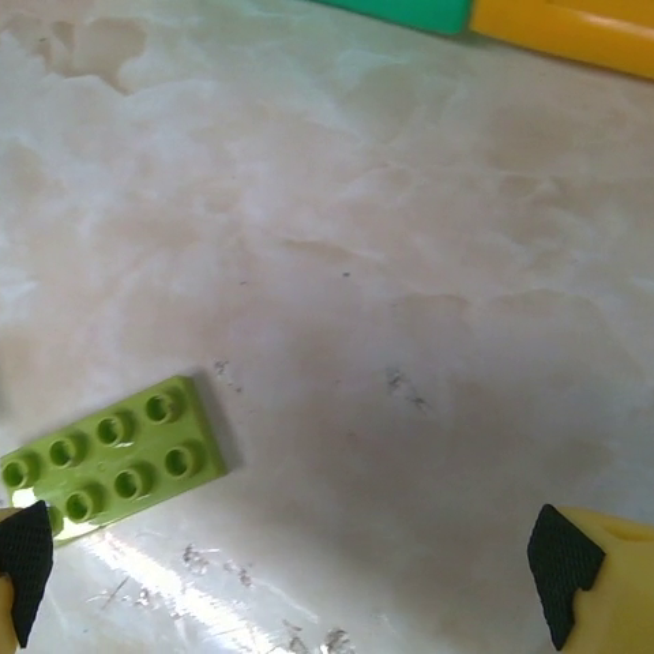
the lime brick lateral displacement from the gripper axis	0.049 meters to the left
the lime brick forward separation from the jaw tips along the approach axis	0.055 meters
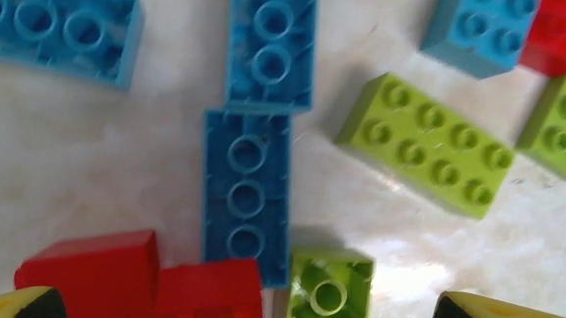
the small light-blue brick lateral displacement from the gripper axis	0.091 meters to the right
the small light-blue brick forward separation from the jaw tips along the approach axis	0.092 meters
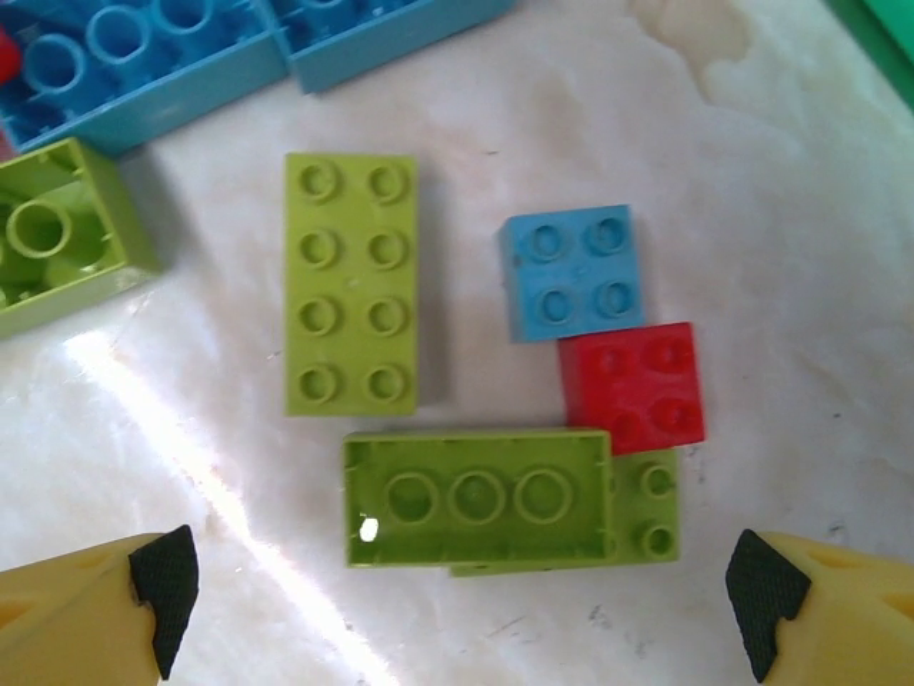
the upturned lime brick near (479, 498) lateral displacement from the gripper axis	0.005 meters to the right
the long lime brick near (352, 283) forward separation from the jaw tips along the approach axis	0.061 meters
